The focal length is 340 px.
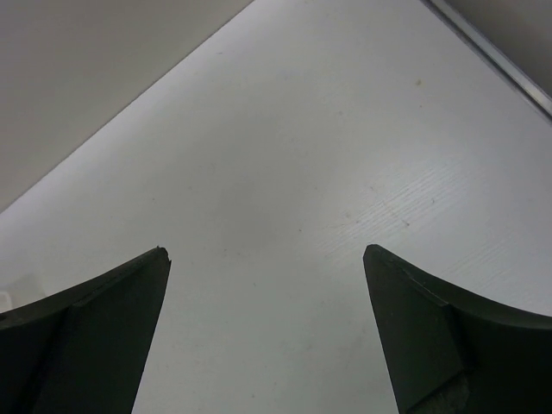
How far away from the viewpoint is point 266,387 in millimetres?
396

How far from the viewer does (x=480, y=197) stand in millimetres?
364

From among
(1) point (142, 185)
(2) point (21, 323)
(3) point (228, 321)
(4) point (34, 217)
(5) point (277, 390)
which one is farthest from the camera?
(4) point (34, 217)

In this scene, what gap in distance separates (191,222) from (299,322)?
0.19 metres

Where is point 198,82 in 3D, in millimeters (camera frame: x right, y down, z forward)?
(-115, -186, 496)

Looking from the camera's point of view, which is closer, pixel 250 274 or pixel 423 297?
pixel 423 297

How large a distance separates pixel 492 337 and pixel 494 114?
1.294 ft

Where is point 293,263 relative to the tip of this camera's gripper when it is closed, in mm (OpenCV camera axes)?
(25, 46, 263)

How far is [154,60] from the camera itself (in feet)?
1.56

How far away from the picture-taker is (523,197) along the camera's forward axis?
1.155ft

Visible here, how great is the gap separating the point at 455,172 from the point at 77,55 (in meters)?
0.47

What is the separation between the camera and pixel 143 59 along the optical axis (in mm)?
463

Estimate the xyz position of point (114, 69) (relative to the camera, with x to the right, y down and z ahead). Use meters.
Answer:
(-0.219, -0.187, 0.452)

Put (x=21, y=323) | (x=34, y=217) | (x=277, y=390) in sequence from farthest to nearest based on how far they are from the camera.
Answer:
(x=34, y=217) → (x=277, y=390) → (x=21, y=323)

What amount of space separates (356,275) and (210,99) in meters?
0.31

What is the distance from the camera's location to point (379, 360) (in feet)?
1.20

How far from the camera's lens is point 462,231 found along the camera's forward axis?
363mm

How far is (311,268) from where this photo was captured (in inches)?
15.90

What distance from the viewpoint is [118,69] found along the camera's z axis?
455 millimetres

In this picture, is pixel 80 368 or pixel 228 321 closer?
pixel 80 368

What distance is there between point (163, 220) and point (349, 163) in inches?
10.41

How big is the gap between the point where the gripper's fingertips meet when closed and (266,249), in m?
0.28

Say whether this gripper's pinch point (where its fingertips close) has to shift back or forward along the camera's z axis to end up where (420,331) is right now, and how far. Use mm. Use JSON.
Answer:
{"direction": "back", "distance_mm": 58}

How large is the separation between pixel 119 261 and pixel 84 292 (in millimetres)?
432

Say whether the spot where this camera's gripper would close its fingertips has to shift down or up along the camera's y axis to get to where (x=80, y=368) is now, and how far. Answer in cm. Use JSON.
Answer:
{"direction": "down", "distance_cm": 2.0}

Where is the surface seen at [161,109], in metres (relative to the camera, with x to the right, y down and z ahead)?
(-0.174, -0.149, 0.508)

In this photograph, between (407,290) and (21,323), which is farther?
(407,290)
